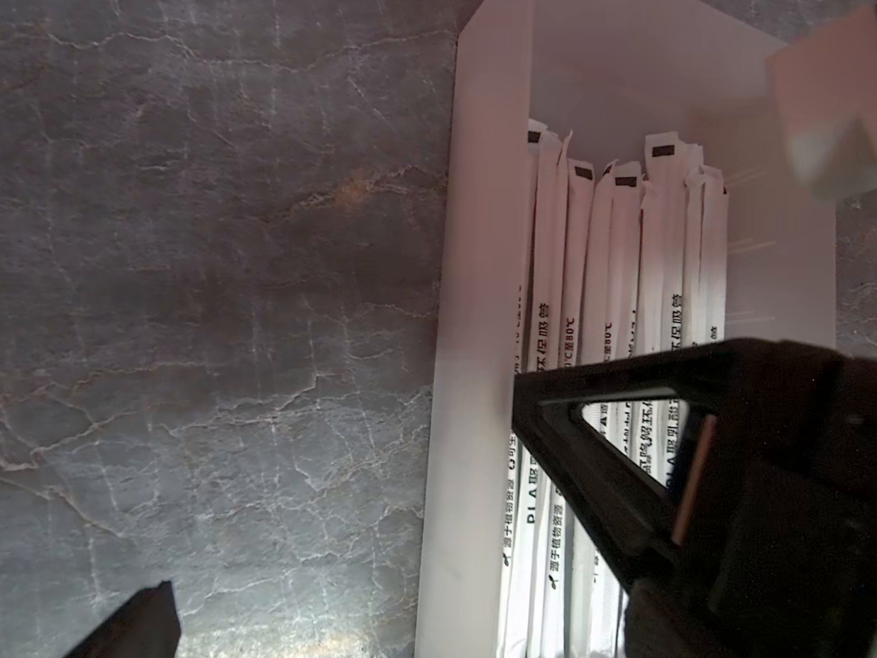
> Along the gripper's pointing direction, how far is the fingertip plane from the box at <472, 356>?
9.5 centimetres
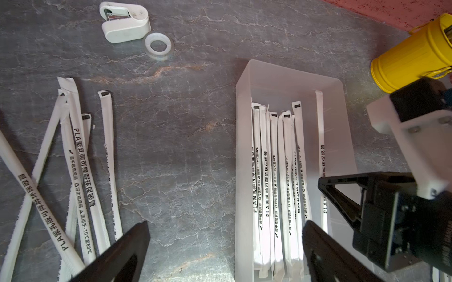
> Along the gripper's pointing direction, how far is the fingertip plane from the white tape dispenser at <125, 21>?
21.3 centimetres
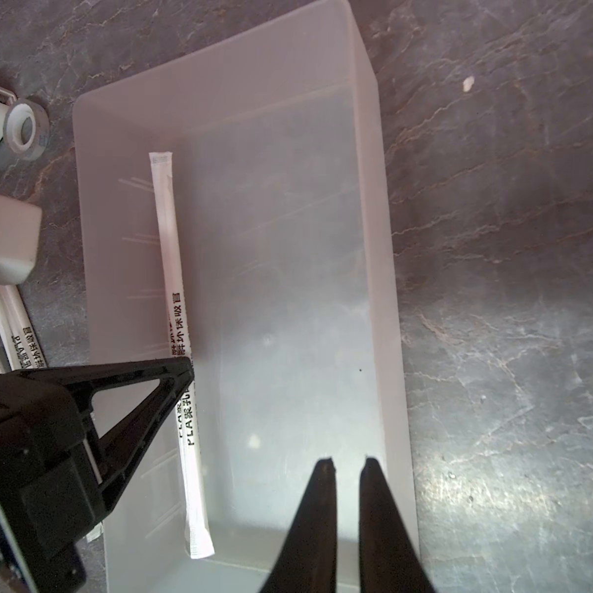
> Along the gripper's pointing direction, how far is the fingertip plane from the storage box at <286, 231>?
14.3 centimetres
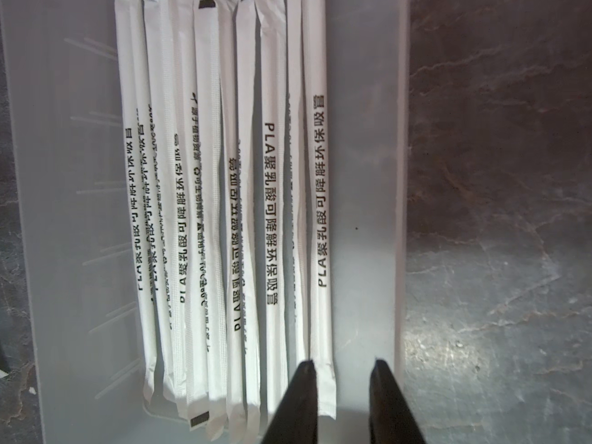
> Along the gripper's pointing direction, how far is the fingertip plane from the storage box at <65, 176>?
8.3 centimetres
